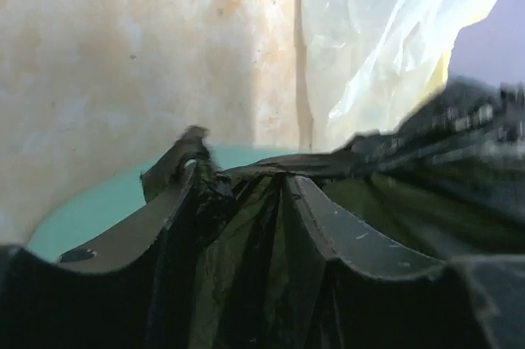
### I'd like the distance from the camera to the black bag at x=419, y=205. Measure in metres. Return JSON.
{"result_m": 0.16}

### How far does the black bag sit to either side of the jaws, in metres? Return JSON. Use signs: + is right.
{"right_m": 0.07}

